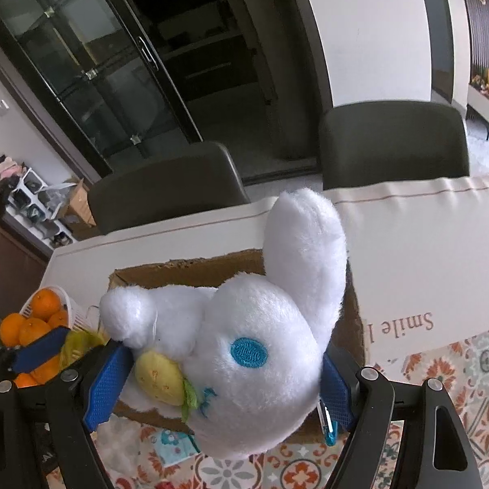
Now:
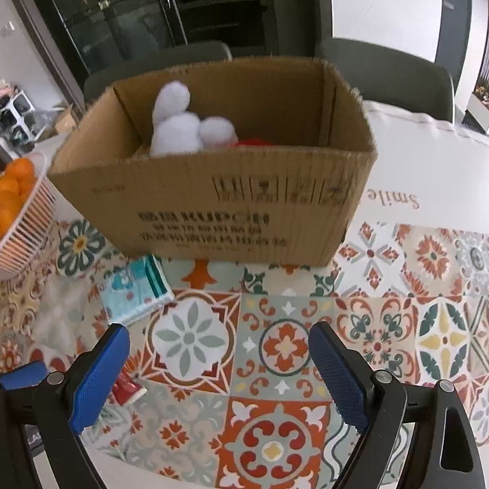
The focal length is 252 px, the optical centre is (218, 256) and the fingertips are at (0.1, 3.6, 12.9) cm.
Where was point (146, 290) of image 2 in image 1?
[190, 447]
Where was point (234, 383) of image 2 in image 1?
out of view
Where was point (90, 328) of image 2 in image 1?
[147, 460]
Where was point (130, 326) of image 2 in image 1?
[180, 463]
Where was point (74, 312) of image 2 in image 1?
[131, 447]
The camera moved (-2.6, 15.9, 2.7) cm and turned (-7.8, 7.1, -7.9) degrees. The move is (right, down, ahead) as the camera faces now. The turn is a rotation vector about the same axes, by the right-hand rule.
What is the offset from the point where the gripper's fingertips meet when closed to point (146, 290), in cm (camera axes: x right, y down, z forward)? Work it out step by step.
Match in image 1: (190, 447)
Lens distortion: too large to triangulate
Depth by eye ≈ 23.6 cm
Right of the camera ≈ -7.0 cm
Down from the camera ≈ 3.3 cm
Offset = (right, down, depth) − fingertips = (-7.0, 3.3, 23.6) − (0.1, 3.6, 12.9) = (-7.1, -0.3, 10.7) cm
Would the fingertips close on that exact spot? no
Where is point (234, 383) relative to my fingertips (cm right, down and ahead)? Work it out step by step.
Match in image 1: out of view, so can't triangulate
Depth by eye ≈ 20.8 cm
Right of the camera ≈ 1.5 cm
Down from the camera ≈ 11.5 cm
Offset = (right, down, depth) − fingertips = (1.5, 11.5, 20.8) − (0.1, 3.6, 12.9) = (1.4, 7.9, 7.9) cm
Would the fingertips close on that exact spot? no
